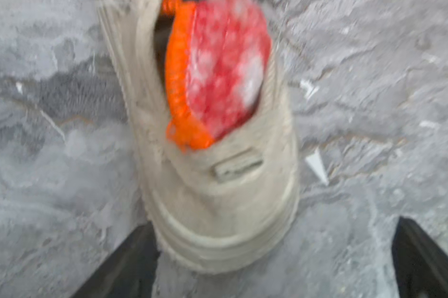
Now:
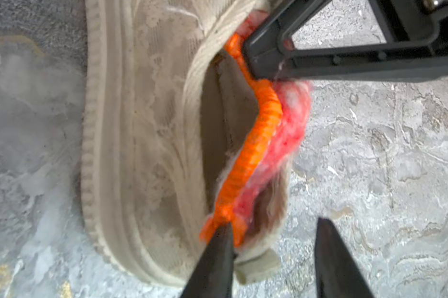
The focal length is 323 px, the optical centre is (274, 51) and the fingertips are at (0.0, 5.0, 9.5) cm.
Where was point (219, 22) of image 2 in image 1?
out of view
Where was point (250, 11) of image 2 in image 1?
out of view
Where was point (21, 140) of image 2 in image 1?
[88, 187]
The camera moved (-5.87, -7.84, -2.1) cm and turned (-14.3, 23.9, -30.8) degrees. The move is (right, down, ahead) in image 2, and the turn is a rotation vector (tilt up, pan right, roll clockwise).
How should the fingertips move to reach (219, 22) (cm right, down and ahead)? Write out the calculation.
Same point in image 1: out of view, so can't triangulate
Estimated depth ≈ 12.3 cm
Right of the camera = (x - centre x) × depth / focal length = (219 - 274) × 12.3 / 323 = -2.1 cm
Down from the camera = (y - centre y) × depth / focal length = (22 - 51) × 12.3 / 323 = -1.1 cm
From the fingertips = (right, down, depth) - fingertips = (-2.1, -1.1, 12.3) - (0.0, 5.0, 9.5) = (-2.1, -6.1, 2.8) cm
Between the fingers? no
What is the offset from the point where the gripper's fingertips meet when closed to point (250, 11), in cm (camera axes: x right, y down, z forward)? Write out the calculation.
Same point in image 1: out of view, so can't triangulate
Estimated depth ≈ 12.6 cm
Right of the camera = (x - centre x) × depth / focal length = (250 - 274) × 12.6 / 323 = -0.9 cm
Down from the camera = (y - centre y) × depth / focal length = (11 - 51) × 12.6 / 323 = -1.6 cm
From the fingertips = (right, down, depth) - fingertips = (-0.9, -1.6, 12.6) - (0.0, 5.0, 9.5) = (-0.9, -6.6, 3.1) cm
Between the fingers? no
